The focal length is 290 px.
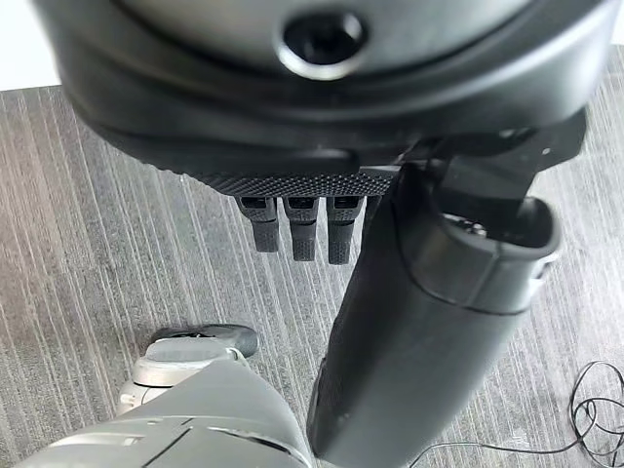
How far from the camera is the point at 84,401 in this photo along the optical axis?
494 millimetres

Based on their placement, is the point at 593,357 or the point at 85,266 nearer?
the point at 85,266

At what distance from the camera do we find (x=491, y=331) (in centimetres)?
5.7

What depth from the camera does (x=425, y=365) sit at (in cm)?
6.3

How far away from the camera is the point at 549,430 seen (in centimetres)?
69.1

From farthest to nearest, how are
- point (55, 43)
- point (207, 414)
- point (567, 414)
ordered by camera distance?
point (567, 414) > point (207, 414) > point (55, 43)

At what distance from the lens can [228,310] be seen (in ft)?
1.841

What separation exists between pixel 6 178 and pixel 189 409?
2.011ft

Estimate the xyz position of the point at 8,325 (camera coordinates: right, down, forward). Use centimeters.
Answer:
(-51.9, 12.8, 47.6)

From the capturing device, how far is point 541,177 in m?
0.710

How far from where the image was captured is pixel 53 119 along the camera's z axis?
51.4 cm

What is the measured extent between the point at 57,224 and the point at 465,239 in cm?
66.4

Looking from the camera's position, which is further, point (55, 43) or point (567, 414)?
point (567, 414)

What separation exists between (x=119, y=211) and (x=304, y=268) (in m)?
0.350

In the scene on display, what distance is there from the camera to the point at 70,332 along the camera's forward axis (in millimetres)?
498

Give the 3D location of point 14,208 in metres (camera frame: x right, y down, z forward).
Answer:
(-0.524, -0.065, 0.492)

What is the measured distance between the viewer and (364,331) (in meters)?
0.067

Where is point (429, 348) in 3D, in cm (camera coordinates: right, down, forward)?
(2.1, 2.1, 6.1)

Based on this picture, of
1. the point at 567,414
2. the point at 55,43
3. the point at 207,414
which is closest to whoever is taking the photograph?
the point at 55,43

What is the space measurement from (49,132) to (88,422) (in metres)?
0.501

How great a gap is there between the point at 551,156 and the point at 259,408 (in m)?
0.171

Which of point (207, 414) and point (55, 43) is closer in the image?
point (55, 43)

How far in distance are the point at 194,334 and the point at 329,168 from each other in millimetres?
548
